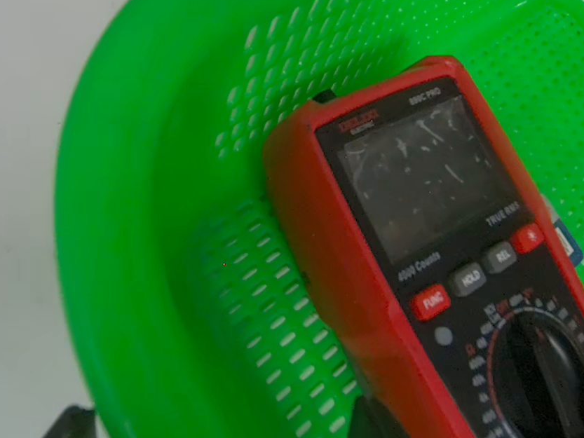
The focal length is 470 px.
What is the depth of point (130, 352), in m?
0.078
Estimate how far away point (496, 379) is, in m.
0.137
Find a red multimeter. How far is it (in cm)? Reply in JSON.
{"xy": [444, 287], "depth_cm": 14.3}
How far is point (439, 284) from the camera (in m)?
0.141
